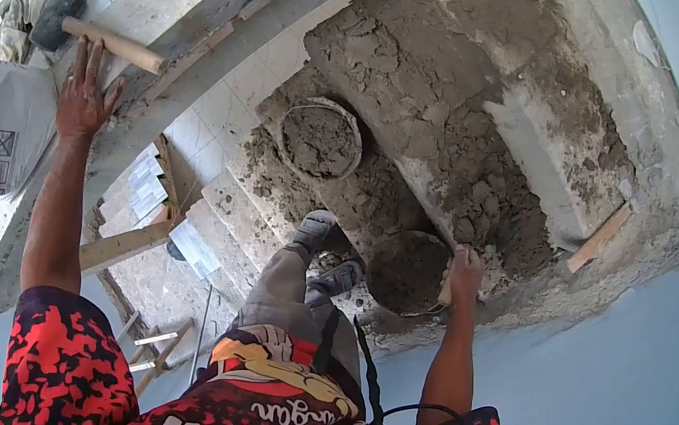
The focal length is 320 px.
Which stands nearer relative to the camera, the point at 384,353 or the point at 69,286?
the point at 69,286

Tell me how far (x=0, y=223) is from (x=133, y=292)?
8.012 ft

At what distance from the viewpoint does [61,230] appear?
247 millimetres

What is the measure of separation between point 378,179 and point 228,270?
48.61 inches

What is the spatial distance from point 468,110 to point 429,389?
0.643 m

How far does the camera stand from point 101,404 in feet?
0.488

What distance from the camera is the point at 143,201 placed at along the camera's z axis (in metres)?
2.455

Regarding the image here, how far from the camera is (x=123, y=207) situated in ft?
8.639

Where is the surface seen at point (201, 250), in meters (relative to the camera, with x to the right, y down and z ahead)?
(-0.928, 0.267, 2.002)

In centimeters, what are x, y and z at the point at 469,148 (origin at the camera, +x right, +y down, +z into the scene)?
(34.5, -16.0, 77.3)

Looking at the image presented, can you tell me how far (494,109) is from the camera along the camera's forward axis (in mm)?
707

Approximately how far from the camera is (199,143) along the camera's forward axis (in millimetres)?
3300

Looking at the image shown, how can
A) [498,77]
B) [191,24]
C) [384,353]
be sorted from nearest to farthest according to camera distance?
[191,24] → [498,77] → [384,353]

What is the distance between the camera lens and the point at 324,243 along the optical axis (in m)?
1.314

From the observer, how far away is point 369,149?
0.975m

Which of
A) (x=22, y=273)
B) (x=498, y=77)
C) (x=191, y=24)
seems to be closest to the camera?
(x=22, y=273)

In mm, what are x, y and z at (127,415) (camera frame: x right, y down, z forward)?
(-156, 165, 170)

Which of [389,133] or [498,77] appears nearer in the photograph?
[498,77]

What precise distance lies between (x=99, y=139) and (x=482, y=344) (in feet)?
3.047

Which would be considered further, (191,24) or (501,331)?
(501,331)

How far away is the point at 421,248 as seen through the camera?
85.3 cm

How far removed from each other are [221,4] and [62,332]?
47.5 centimetres

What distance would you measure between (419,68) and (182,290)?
2398mm
